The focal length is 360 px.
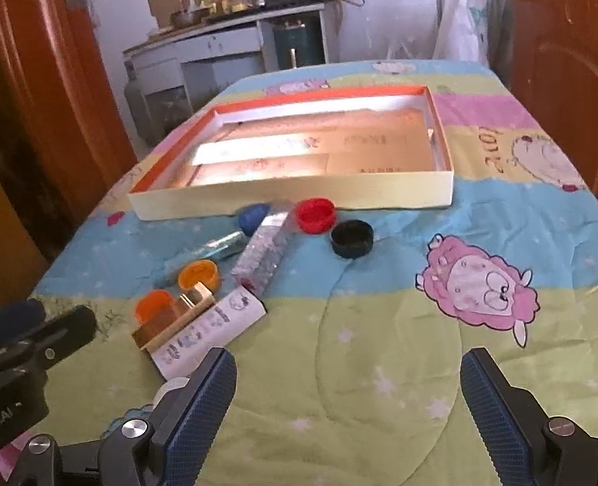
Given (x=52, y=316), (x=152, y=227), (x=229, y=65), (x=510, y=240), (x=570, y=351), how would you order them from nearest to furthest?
1. (x=570, y=351)
2. (x=510, y=240)
3. (x=52, y=316)
4. (x=152, y=227)
5. (x=229, y=65)

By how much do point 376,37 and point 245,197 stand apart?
204.1 centimetres

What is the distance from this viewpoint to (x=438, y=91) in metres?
0.493

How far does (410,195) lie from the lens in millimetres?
270

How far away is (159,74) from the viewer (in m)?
1.869

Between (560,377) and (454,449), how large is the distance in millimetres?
71

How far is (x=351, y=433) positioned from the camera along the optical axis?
0.514 ft

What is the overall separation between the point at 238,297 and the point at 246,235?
7.5 cm

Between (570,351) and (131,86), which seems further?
(131,86)

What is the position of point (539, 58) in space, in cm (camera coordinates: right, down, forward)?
(63.5, -52.1, 74.3)

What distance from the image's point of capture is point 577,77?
0.568 metres

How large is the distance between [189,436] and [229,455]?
0.324ft

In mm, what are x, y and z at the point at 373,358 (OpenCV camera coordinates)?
(39, 62, 186)

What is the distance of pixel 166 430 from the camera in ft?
0.244

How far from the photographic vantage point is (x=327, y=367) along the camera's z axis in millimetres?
189

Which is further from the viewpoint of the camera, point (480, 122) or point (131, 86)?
point (131, 86)

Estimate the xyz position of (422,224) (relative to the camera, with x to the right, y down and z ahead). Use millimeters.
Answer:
(91, -14, 258)

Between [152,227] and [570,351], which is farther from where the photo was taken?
[152,227]

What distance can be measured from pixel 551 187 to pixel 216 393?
0.317 m

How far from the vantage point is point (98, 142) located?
1.347 ft

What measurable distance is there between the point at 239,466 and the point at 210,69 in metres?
2.296

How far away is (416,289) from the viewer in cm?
21.6

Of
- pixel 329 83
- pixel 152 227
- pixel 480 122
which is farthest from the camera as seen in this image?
pixel 329 83
